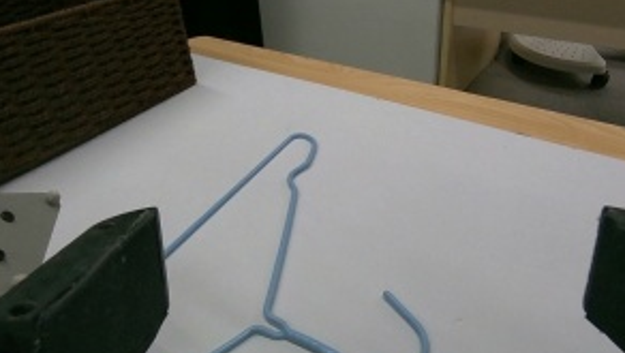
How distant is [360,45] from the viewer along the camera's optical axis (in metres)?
1.672

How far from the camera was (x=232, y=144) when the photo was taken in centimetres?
45.2

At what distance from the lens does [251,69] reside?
1.938ft

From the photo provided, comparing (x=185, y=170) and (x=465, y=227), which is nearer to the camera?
(x=465, y=227)

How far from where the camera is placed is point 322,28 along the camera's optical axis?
1727mm

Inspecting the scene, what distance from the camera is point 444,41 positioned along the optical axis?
4.916ft

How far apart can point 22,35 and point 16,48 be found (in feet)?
0.040

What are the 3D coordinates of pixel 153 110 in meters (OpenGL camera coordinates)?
(-0.176, 0.073, -0.527)

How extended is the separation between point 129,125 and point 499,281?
39.6 centimetres

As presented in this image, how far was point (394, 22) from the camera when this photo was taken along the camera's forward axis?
1.550 metres

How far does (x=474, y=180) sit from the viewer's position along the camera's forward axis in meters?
0.372

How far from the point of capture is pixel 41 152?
443 millimetres

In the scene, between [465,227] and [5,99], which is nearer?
[465,227]

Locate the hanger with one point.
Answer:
[283,253]

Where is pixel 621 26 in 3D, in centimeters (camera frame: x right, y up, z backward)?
(81.2, 39.3, -119.4)

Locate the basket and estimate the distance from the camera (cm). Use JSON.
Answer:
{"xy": [18, 58], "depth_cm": 41.0}

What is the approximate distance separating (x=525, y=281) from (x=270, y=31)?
173.6cm

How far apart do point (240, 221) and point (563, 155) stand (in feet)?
0.904

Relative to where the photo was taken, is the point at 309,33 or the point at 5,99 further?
the point at 309,33
